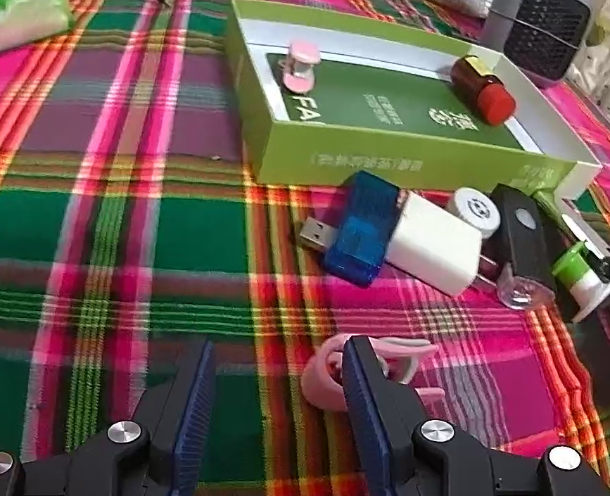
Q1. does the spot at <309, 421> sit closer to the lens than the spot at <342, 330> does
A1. yes

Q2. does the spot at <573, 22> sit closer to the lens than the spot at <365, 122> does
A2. no

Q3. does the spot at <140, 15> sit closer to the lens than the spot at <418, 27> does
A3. yes

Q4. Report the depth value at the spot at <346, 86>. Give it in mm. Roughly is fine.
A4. about 268 mm

